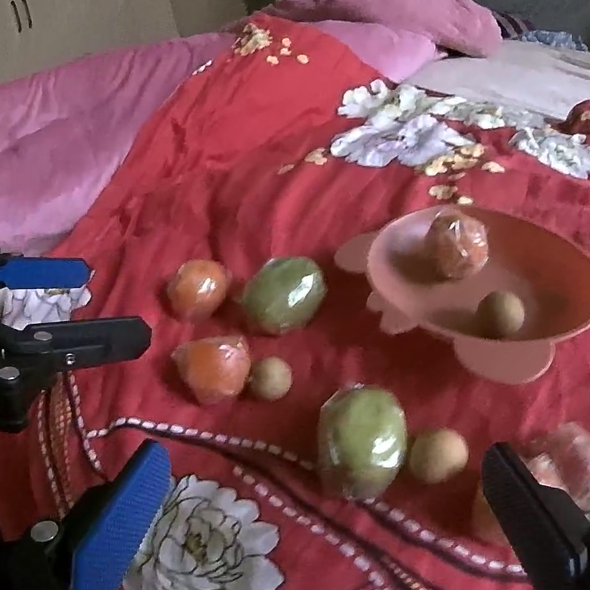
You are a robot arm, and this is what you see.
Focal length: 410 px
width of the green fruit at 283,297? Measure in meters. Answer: 0.051 m
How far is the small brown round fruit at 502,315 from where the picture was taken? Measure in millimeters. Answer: 203 mm
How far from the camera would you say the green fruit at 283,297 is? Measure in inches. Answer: 9.3 in
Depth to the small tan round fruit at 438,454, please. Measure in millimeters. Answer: 167 mm
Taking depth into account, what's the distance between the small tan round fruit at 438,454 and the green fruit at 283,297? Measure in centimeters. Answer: 12.4 cm
